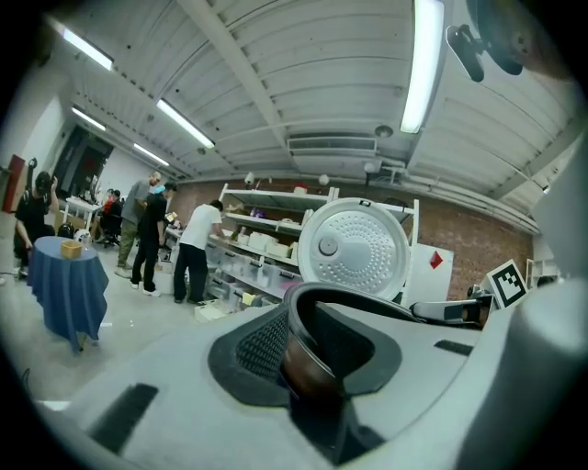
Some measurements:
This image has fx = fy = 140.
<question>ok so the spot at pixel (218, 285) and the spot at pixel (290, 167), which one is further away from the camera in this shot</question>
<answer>the spot at pixel (290, 167)</answer>
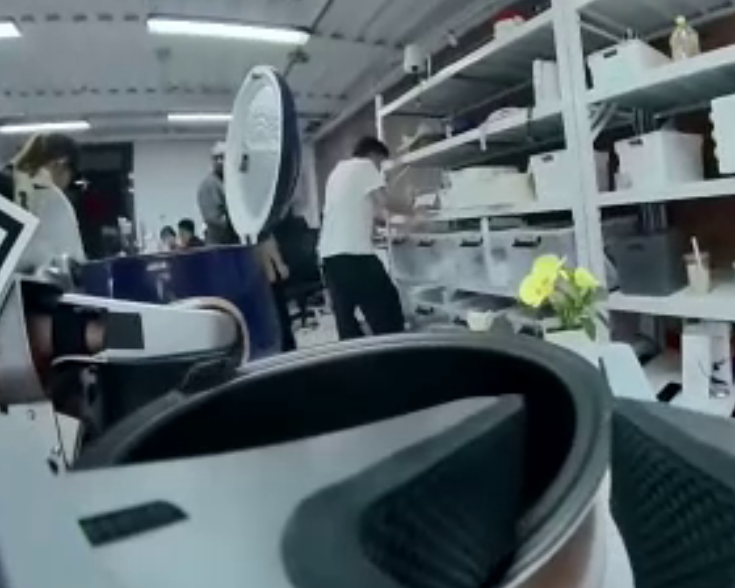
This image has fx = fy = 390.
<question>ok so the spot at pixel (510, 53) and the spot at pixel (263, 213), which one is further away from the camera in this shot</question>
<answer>the spot at pixel (510, 53)</answer>
